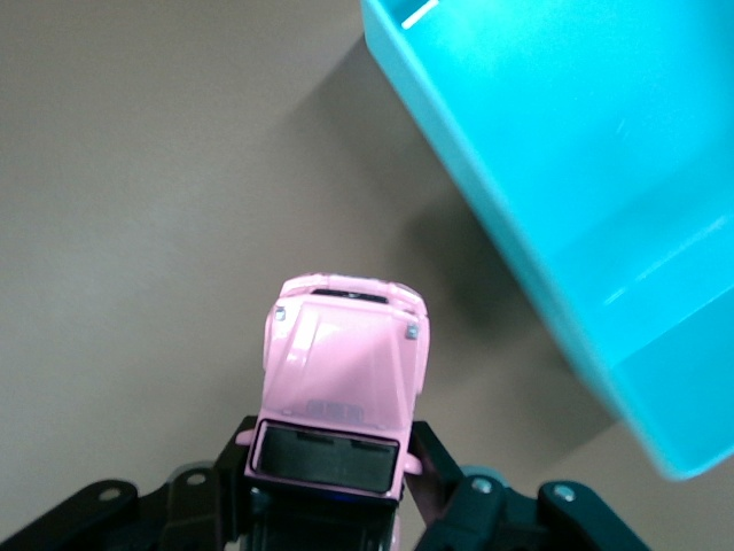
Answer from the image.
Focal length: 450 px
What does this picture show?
A black robotic gripper holds a small pink toy vehicle above a plain greyish surface, next to a bright blue plastic container.
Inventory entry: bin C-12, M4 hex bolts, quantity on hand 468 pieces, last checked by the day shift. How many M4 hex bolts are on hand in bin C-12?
468 pieces
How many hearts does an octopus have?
An octopus has three hearts.
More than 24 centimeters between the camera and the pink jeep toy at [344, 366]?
no
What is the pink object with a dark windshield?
It is a toy car.
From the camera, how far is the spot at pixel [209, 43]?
26.9 centimeters
